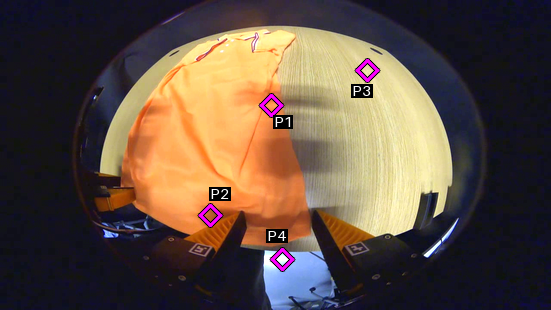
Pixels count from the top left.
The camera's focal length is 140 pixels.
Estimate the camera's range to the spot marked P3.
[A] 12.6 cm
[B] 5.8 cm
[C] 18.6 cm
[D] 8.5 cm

C

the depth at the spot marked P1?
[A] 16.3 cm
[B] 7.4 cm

A

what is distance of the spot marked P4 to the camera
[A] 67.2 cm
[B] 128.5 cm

A

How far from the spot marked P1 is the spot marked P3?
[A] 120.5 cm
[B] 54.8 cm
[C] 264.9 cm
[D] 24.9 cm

D

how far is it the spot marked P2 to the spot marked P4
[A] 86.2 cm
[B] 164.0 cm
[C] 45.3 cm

A

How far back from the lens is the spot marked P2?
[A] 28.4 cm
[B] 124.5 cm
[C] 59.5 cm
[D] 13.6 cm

D

